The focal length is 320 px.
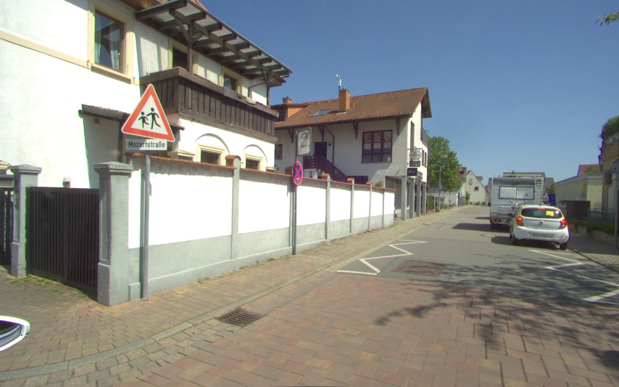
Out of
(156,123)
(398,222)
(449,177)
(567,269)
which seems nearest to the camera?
(156,123)

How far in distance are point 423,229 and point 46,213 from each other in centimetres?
1596

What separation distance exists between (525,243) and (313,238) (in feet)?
29.7

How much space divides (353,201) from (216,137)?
5.72 metres

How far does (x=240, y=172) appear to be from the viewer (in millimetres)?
6623

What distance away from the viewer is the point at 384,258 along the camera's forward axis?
28.3 feet

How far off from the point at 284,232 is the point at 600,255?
9.90 metres

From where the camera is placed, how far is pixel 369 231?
46.8ft

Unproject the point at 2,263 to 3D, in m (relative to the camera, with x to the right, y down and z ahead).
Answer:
(-6.25, 1.25, 6.44)

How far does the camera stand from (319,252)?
354 inches

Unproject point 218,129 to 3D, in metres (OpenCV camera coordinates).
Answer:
(-2.78, -2.06, 9.64)

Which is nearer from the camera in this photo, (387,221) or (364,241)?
(364,241)

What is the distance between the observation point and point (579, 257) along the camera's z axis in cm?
975

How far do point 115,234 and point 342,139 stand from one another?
20859 mm

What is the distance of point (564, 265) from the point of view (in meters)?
8.22

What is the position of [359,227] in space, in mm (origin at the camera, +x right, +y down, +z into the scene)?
(2107, 1156, 13414)

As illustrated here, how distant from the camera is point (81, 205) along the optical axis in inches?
195

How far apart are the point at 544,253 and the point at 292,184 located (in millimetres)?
8424

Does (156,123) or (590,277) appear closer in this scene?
(156,123)

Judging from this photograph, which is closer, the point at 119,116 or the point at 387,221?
the point at 119,116

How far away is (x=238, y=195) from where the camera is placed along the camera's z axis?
257 inches

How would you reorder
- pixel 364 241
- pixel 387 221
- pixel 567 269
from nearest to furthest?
pixel 567 269
pixel 364 241
pixel 387 221

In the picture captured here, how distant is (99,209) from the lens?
4698 millimetres
